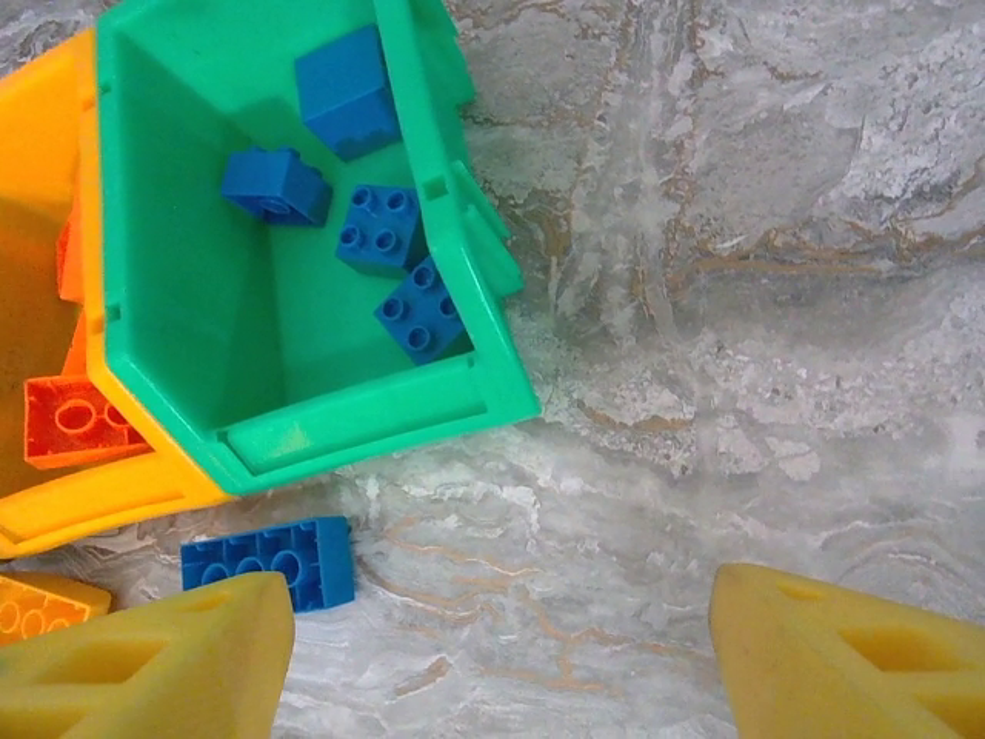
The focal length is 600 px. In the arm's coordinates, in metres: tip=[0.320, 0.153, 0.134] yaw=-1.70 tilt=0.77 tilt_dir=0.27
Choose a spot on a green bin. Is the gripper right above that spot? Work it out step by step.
Green bin: pixel (308, 424)
Where the gripper would land: (625, 556)
Gap right in the picture: about -0.092 m
Gap up in the picture: about 0.044 m
Picture right, in the arm's axes = (cos(yaw), sin(yaw)) = (cos(-1.70), sin(-1.70)) = (-0.129, -0.992)
Picture up, in the arm's axes = (-sin(yaw), cos(yaw)) = (0.992, -0.129)
Move = gap right * picture right + gap up * picture up = -0.092 * (-0.129, -0.992) + 0.044 * (0.992, -0.129) = (0.056, 0.086) m
Goal = tip + move = (0.320, 0.153) + (0.056, 0.086) = (0.376, 0.239) m
Distance to move = sqrt(0.056^2 + 0.086^2) = 0.103 m
Lined up (within 0.02 m)? 0.103 >= 0.02, so no
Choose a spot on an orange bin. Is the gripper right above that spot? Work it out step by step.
Orange bin: pixel (62, 508)
Where the gripper would land: (625, 556)
Gap right in the picture: about -0.208 m
Gap up in the picture: about 0.019 m
Picture right, in the arm's axes = (cos(yaw), sin(yaw)) = (cos(-1.70), sin(-1.70)) = (-0.129, -0.992)
Picture up, in the arm's axes = (-sin(yaw), cos(yaw)) = (0.992, -0.129)
Move = gap right * picture right + gap up * picture up = -0.208 * (-0.129, -0.992) + 0.019 * (0.992, -0.129) = (0.046, 0.204) m
Goal = tip + move = (0.320, 0.153) + (0.046, 0.204) = (0.366, 0.357) m
Distance to move = sqrt(0.046^2 + 0.204^2) = 0.209 m
Lined up (within 0.02 m)? 0.209 >= 0.02, so no
